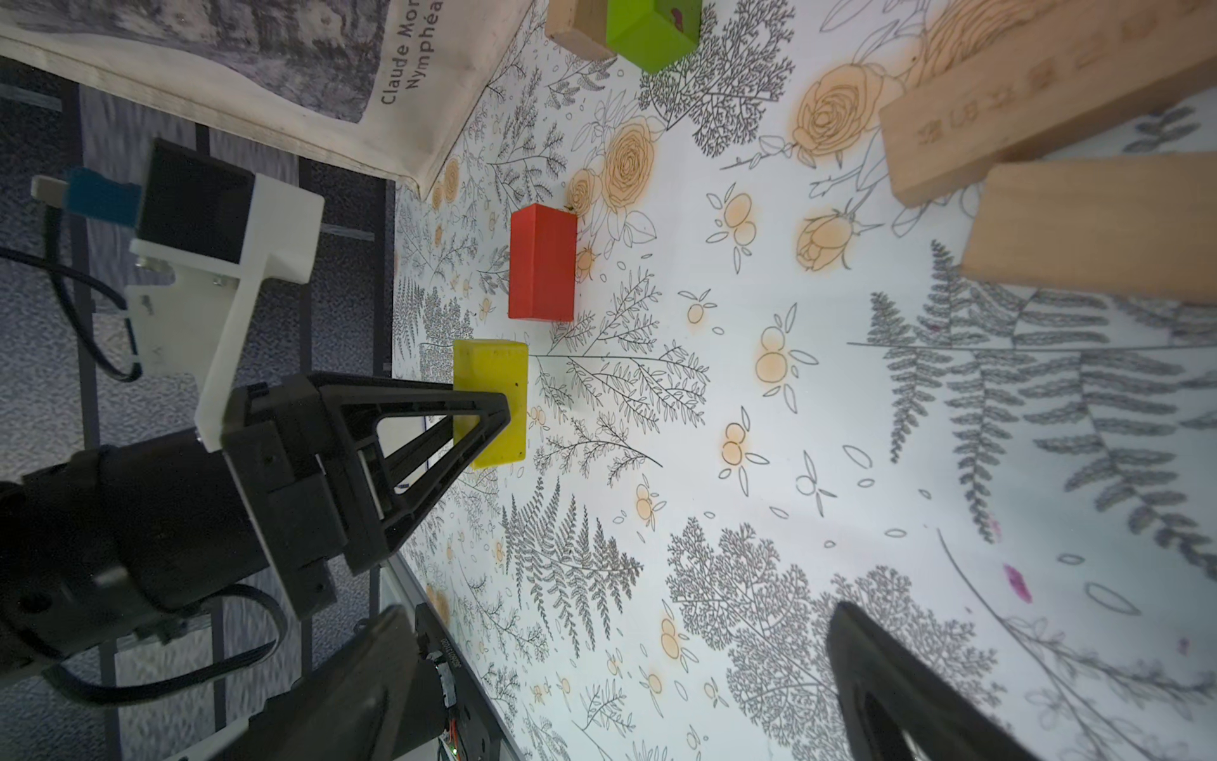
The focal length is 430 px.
[request] gripper aperture needed for the red block at (542, 228)?
1: 56 millimetres 2: 26 millimetres 3: 38 millimetres 4: 18 millimetres
[reply] 3: 38 millimetres
[request] Distance, the yellow block at (488, 363) to the green block at (653, 30)?
1: 255 millimetres 2: 154 millimetres
[reply] 2: 154 millimetres
[request] Let me know the depth of the yellow block at (488, 363).
1: 207 millimetres 2: 135 millimetres 3: 485 millimetres 4: 317 millimetres
[reply] 1: 207 millimetres
